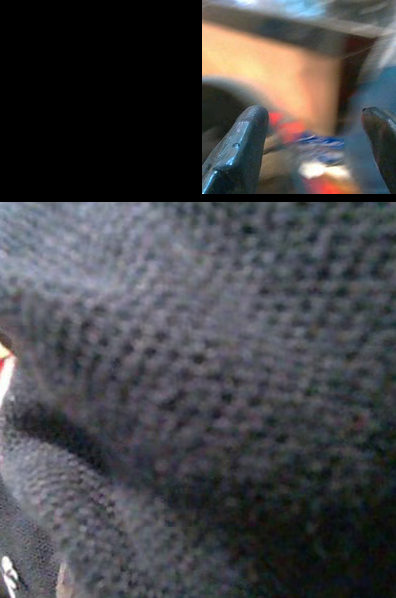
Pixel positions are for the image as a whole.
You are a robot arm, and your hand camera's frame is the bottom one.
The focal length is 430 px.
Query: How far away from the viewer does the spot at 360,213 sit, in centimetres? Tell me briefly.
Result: Its depth is about 6cm.
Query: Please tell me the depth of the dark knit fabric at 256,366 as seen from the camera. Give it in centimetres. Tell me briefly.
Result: The depth is 6cm.
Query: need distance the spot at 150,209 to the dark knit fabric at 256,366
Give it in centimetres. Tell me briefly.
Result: Roughly 3cm.
